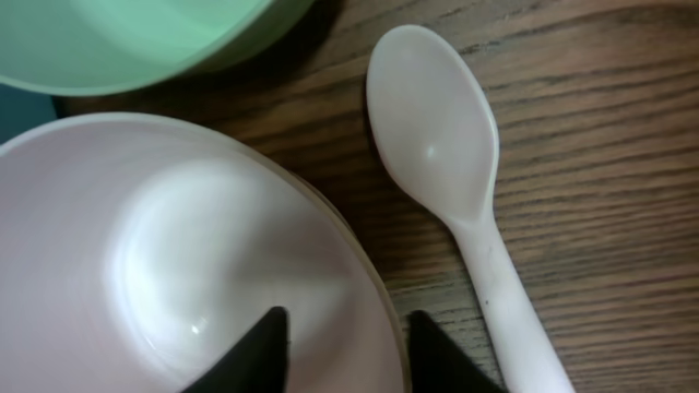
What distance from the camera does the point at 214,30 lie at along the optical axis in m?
0.111

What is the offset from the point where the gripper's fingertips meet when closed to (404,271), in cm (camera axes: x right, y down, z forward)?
(1.9, -0.9, 2.2)

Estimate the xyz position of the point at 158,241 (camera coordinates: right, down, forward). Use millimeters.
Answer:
(-63, 15, 115)

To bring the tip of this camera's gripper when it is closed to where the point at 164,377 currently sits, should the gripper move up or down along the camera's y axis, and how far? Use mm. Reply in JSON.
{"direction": "down", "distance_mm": 27}

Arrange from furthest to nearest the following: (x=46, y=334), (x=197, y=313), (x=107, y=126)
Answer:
(x=197, y=313)
(x=46, y=334)
(x=107, y=126)

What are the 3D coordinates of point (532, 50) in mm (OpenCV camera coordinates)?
(52, -42, 100)

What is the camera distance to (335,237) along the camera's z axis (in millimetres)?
113

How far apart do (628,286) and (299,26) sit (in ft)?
0.424

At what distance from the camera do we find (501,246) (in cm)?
10.6

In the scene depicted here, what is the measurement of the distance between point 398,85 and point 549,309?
8.5cm

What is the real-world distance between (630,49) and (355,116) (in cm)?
7.9

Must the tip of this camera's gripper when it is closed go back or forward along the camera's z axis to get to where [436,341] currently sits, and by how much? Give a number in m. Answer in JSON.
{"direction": "back", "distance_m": 0.022}

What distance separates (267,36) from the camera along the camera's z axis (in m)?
0.105

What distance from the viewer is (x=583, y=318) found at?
0.112 m

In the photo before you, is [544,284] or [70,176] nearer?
[70,176]

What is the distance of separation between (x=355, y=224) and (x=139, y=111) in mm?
83

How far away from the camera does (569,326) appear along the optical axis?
113 mm

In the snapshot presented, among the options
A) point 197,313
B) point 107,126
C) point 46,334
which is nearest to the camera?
point 107,126

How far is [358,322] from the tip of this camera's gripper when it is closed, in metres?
0.017

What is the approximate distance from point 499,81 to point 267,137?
0.239 feet

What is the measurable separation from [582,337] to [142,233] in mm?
146

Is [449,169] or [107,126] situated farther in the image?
[449,169]

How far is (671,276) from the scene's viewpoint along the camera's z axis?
4.19 inches

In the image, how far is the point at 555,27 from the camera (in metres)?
0.098

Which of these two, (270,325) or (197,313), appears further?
(197,313)

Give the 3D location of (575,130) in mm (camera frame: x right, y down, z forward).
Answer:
(65, -19, 102)

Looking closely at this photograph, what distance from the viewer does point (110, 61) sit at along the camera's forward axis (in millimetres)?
104
